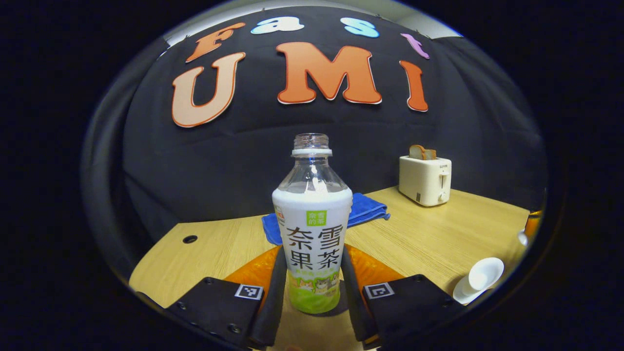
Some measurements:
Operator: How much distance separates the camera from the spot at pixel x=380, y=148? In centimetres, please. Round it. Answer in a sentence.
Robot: The spot at pixel x=380, y=148 appears at a camera distance of 58 cm.
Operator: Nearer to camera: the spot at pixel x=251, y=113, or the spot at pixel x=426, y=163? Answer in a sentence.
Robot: Comparing the spot at pixel x=251, y=113 and the spot at pixel x=426, y=163, the smaller distance from the camera belongs to the spot at pixel x=426, y=163.
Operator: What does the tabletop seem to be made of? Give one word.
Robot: Wood
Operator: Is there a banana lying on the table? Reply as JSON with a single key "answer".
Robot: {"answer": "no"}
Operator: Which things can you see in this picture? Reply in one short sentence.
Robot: I can see a drink bottle, a toaster with bread, a blue cloth, a white cup-like object, a wooden table, gripper fingers and big letters on a dark backdrop.
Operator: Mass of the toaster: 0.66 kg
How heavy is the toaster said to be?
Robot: 0.66 kg
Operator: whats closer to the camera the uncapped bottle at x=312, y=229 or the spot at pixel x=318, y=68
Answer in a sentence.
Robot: Between the uncapped bottle at x=312, y=229 and the spot at pixel x=318, y=68, the one closer to the camera is the uncapped bottle at x=312, y=229.
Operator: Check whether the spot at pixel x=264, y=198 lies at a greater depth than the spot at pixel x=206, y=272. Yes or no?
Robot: Yes
